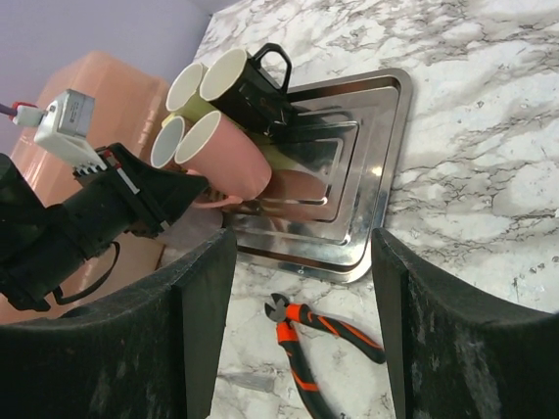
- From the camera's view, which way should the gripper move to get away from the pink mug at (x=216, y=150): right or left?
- right
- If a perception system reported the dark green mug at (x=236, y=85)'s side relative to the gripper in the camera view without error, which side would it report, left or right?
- left
